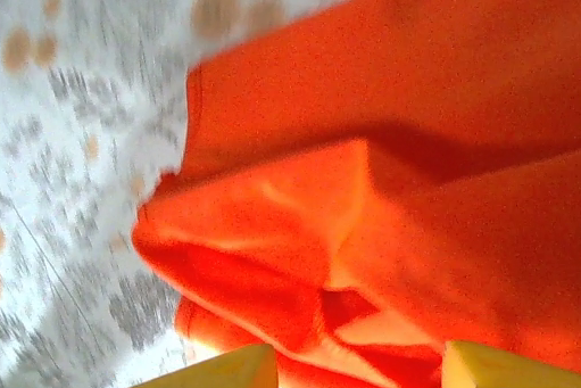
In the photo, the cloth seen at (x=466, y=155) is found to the right of the gripper.
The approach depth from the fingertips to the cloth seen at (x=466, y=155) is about 4.7 inches.
